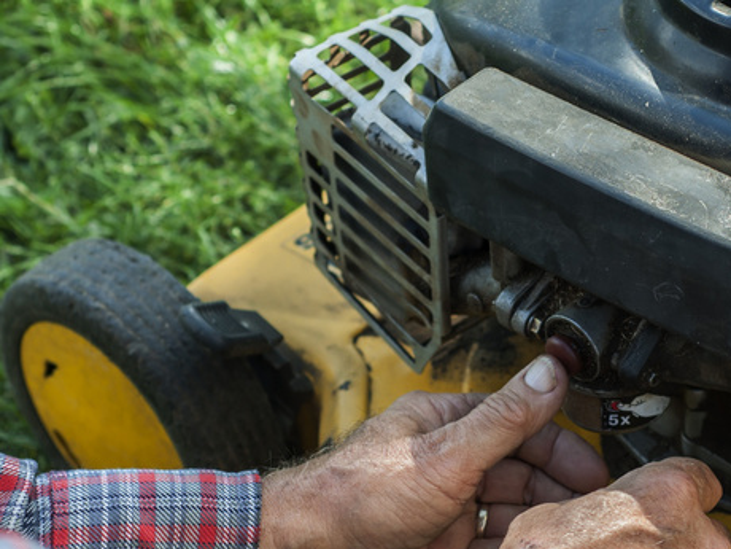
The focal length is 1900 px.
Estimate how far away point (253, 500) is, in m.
0.752
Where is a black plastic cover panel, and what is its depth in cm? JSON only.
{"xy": [634, 221], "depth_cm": 66.9}
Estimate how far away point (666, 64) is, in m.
0.723
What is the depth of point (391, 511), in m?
0.744
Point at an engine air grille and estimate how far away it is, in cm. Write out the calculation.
Position in the image: (379, 174)
Opposite edges: (363, 24), (413, 368)
Apparent size = √((413 − 363)² + (368 − 24)²) = 348 px
Real size ≈ 14.8 cm
Depth = focal length × real size ÷ apparent size = 1900 × 14.8 ÷ 348 = 80.8 cm
